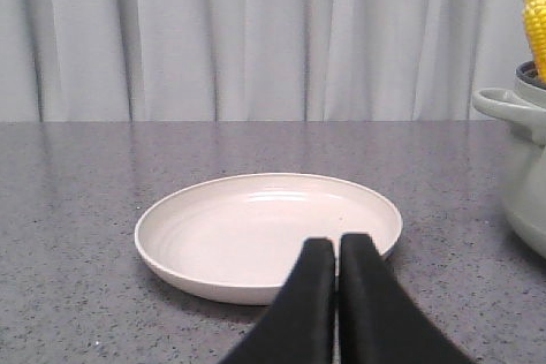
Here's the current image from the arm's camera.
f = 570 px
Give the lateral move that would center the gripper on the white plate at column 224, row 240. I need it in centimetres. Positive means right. -7.9
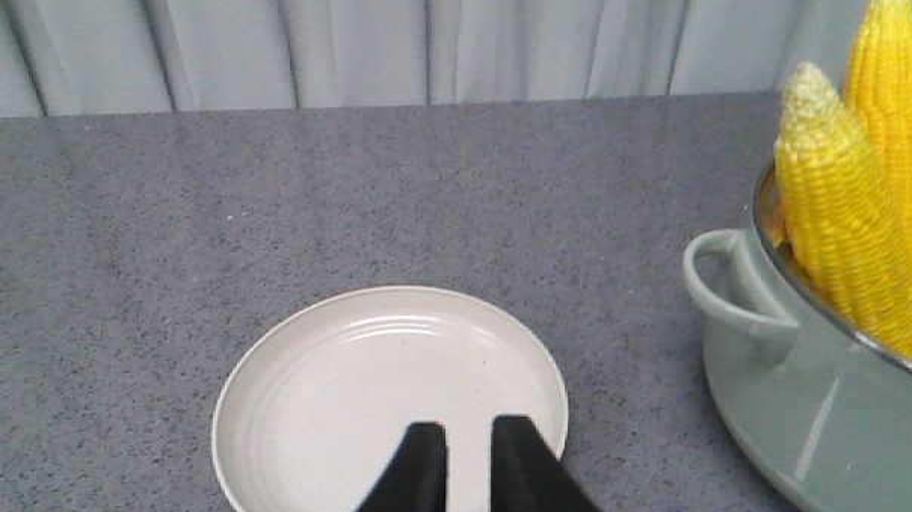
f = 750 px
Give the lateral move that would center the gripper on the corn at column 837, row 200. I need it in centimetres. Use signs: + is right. +16.3
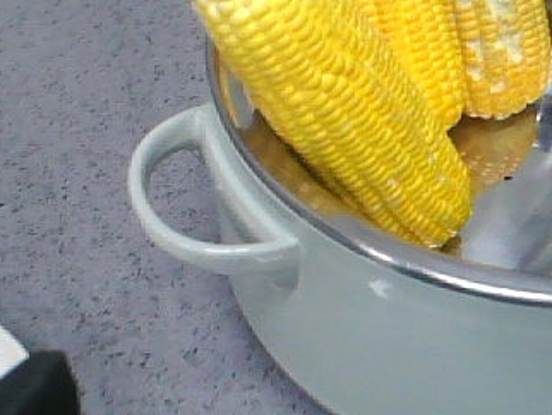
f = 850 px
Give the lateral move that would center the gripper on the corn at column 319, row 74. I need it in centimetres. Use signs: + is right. -0.4
